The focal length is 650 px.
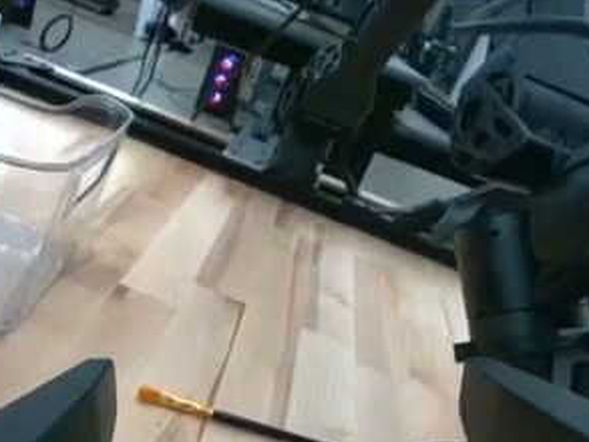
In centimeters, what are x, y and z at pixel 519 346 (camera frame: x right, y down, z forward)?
(9.7, 5.5, 29.0)

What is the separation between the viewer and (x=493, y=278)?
0.305m

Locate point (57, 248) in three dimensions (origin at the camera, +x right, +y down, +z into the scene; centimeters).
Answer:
(-14.8, 1.7, 39.4)

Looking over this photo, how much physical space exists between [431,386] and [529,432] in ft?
1.326

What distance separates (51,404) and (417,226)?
2.277 ft

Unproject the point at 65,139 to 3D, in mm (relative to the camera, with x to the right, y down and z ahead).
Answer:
(-222, -78, 617)

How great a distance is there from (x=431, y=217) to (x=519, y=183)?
444 mm

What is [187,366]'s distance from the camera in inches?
14.80

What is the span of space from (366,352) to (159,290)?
160 mm

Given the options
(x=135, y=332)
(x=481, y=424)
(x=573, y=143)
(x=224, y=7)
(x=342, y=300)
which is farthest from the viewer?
(x=224, y=7)

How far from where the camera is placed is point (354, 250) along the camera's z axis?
68.5 centimetres

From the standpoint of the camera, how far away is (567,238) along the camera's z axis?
0.279 m

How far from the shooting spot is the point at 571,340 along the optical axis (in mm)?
288

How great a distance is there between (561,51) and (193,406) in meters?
0.257

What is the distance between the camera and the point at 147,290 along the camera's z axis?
0.440 m

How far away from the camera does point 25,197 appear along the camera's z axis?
0.449 meters

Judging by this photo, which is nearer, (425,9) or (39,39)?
(425,9)

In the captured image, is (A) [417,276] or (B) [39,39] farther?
(B) [39,39]

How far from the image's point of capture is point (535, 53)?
1.075 feet

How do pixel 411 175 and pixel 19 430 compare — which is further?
pixel 411 175

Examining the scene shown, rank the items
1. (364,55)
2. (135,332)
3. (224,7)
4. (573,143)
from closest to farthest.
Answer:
1. (573,143)
2. (135,332)
3. (364,55)
4. (224,7)

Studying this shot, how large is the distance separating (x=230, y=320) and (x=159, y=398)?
12.1 centimetres

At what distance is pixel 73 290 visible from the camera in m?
0.403
